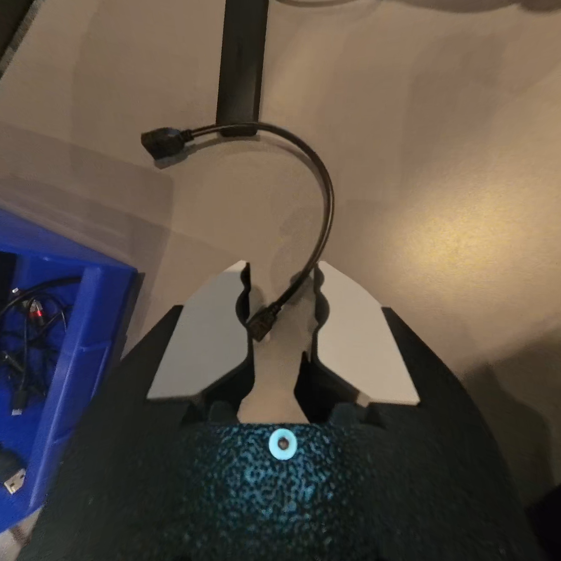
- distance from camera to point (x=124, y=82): 215 mm
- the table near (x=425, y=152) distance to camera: 159 mm
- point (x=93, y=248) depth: 225 mm
